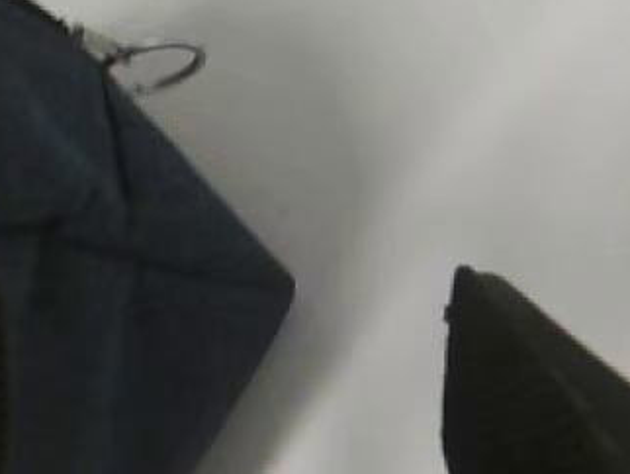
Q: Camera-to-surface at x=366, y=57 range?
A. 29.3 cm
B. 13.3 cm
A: A. 29.3 cm
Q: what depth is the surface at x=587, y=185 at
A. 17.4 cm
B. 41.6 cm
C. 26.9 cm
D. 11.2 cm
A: C. 26.9 cm
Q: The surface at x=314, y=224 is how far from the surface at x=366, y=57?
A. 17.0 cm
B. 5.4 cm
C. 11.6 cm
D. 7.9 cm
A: B. 5.4 cm
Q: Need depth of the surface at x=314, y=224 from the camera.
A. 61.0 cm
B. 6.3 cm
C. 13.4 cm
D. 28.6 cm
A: D. 28.6 cm
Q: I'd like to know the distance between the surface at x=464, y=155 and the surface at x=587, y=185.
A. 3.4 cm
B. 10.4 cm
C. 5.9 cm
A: A. 3.4 cm
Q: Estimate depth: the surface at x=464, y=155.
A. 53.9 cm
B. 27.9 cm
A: B. 27.9 cm
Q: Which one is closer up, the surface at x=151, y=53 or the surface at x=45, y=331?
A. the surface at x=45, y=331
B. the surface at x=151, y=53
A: A. the surface at x=45, y=331
